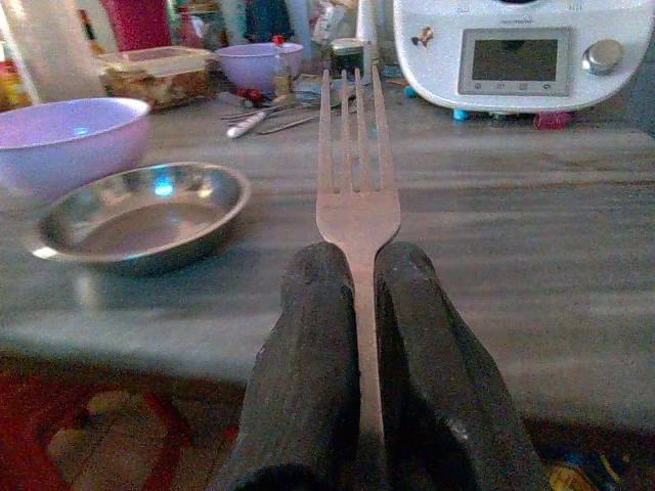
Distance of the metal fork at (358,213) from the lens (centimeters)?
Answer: 11.8
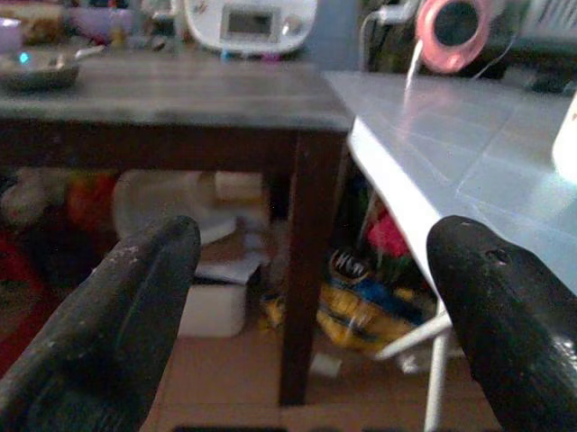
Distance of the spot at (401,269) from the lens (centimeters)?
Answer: 94.0
